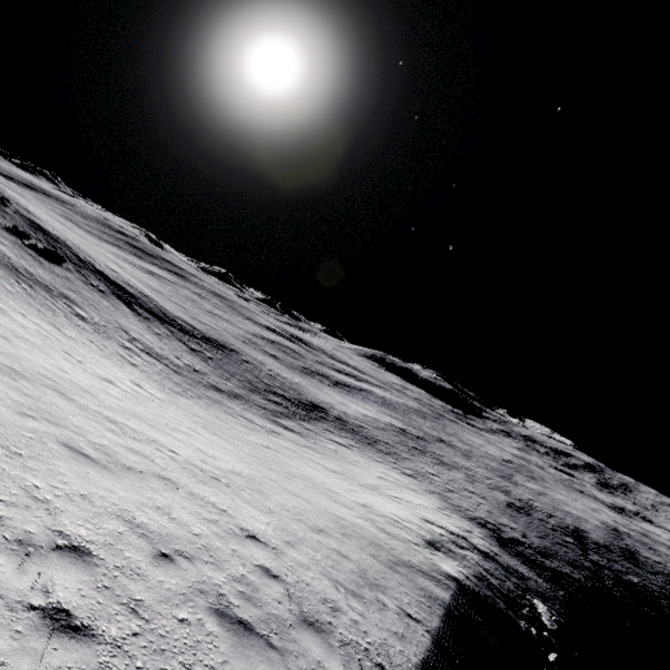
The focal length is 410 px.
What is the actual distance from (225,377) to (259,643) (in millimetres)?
33732

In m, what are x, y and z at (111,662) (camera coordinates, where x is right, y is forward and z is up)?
(-2.00, 3.80, -2.95)

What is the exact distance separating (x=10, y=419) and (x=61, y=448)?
36.9 inches

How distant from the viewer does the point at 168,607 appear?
16.3 ft

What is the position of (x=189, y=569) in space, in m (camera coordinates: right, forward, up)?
(-2.06, 5.96, -3.34)

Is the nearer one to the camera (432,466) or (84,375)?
(84,375)

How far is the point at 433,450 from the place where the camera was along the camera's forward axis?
55.1 m

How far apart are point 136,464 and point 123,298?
3611cm

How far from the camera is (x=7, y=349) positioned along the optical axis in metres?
11.7

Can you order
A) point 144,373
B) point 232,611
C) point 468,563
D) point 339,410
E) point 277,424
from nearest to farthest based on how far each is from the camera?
point 232,611
point 468,563
point 144,373
point 277,424
point 339,410

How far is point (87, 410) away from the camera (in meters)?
10.4

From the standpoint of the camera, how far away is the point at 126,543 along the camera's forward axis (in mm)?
5532

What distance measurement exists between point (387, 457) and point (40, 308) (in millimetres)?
29515

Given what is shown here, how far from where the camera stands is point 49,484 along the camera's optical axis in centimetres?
580

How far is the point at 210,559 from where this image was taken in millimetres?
6598

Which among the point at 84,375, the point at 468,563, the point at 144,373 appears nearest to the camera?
the point at 84,375

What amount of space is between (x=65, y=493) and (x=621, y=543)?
6310 centimetres

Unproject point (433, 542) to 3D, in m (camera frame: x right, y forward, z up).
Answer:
(4.84, 20.18, -10.14)

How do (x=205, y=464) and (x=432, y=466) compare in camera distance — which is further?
(x=432, y=466)

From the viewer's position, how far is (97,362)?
61.5 feet

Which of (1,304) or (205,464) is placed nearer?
(205,464)

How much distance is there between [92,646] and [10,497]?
220 centimetres

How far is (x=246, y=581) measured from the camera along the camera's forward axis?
6.70m
